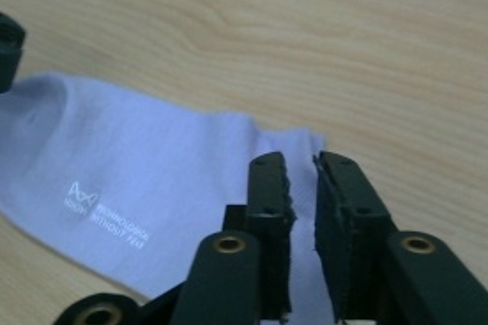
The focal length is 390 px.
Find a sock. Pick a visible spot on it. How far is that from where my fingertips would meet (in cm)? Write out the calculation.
Where the fingertips would meet: pixel (296, 181), depth ≈ 11.2 cm
Sock: pixel (114, 168), depth ≈ 17.4 cm
Forward = object depth - fingertip depth = 17.4 - 11.2 = 6.2 cm
Right of the fingertips ≈ -7.8 cm
Down from the fingertips ≈ -0.2 cm
Total distance = √(forward² + right² + down²) = √(6.2² + (-7.8)² + (-0.2)²) = 10.0 cm
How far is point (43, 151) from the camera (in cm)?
18.3
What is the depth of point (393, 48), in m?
0.204
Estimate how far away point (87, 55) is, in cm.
22.7
